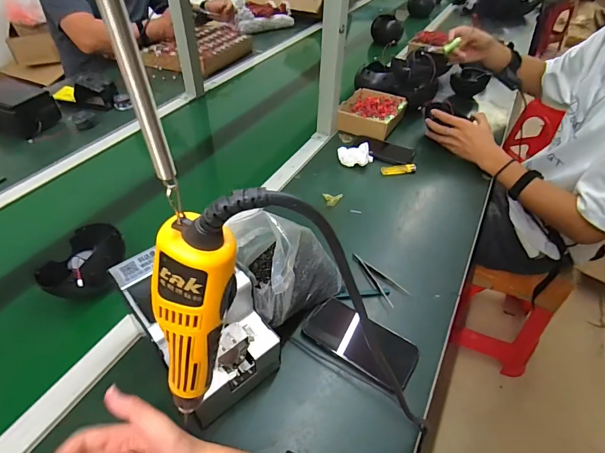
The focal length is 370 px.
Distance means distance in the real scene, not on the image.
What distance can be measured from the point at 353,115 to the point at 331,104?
0.242ft

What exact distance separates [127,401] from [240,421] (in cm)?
15.9

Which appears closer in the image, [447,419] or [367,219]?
[367,219]

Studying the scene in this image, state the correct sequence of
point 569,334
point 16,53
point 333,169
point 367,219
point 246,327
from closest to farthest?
1. point 246,327
2. point 367,219
3. point 333,169
4. point 569,334
5. point 16,53

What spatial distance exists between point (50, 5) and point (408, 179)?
4.195 ft

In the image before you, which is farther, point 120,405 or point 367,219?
point 367,219

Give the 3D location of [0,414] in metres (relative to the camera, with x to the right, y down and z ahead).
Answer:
(-0.447, 0.278, 0.545)

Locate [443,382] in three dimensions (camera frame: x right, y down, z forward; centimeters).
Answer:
(46.5, 51.6, 121.5)

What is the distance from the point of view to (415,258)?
68.2cm

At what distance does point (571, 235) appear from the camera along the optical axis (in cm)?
77.7

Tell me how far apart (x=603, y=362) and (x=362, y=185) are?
130.5cm

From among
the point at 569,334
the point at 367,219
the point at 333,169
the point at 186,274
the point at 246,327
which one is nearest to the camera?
the point at 186,274

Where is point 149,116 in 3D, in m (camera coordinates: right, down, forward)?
(-0.058, -0.042, 0.141)

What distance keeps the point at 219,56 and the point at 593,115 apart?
1051 millimetres

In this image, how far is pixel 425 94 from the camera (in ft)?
3.416

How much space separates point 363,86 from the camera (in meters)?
1.097

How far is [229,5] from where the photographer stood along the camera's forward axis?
1.348 metres

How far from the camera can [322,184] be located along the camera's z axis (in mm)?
824

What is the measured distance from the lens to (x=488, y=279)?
1095mm

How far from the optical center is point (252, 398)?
1.580 ft

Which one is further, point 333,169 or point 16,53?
point 16,53

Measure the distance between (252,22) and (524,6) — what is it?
1416 millimetres

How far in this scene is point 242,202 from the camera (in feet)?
0.543
